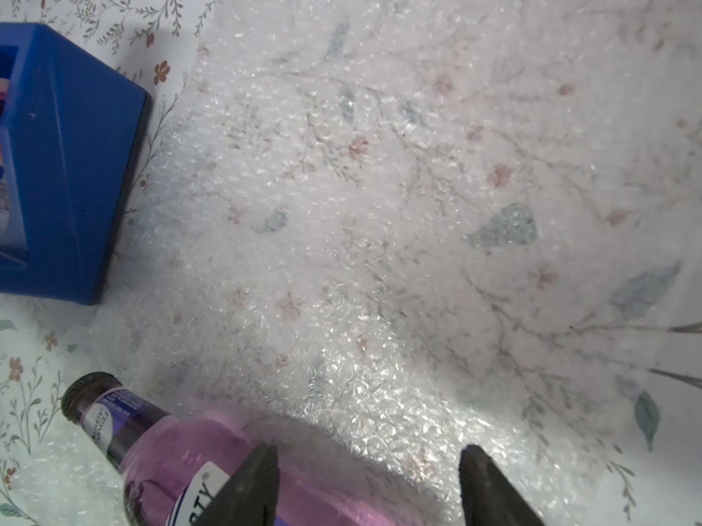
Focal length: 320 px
Input: Is my end effector aligned on the bubble wrap at pixel 360,224 inside 20 mm?
Output: no
Input: How much lateral travel brings the tool tip in line with the blue tape dispenser at pixel 51,164, in mm? Number only. Use signs: + is right.
Output: -193
Input: Lateral offset, tool tip to the bottle at pixel 181,458, in mm? Number only. Positive means right.
Output: -85
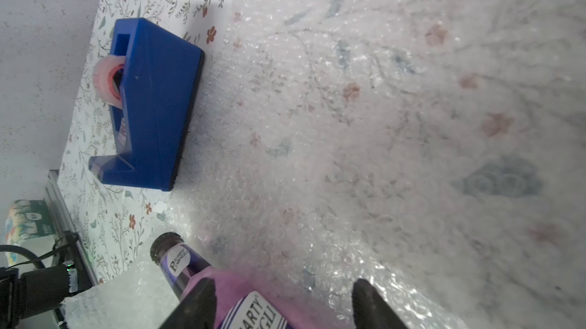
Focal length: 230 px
Input: How much lateral travel brings the tool tip in line with the dark cap at pixel 165,242, in mm? Number only. Count right as positive.
Output: -103
Input: Lateral offset, tool tip to the blue tape dispenser at pixel 152,103, in mm? Number only. Use signs: + is right.
Output: -128
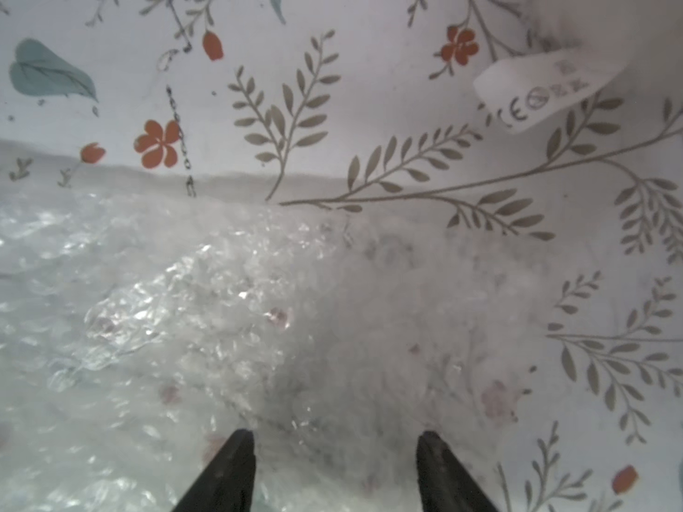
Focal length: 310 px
Input: How much lateral travel brings the tool tip in line with the bubble wrap sheet at pixel 36,338, in mm? Number only. Positive means right.
Output: -105
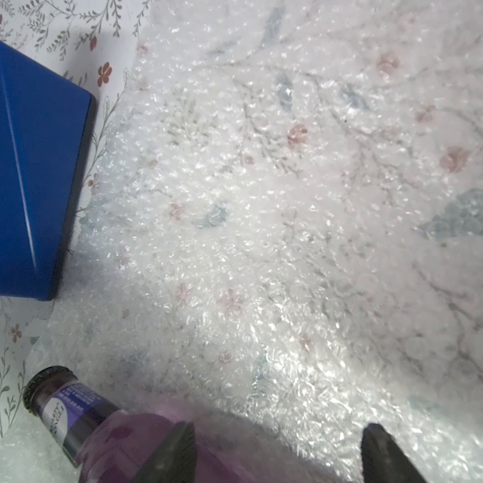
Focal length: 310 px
Input: How much lateral travel brings the tool tip in line with the bottle at pixel 120,438, in mm? Number only. Count right as positive.
Output: -77
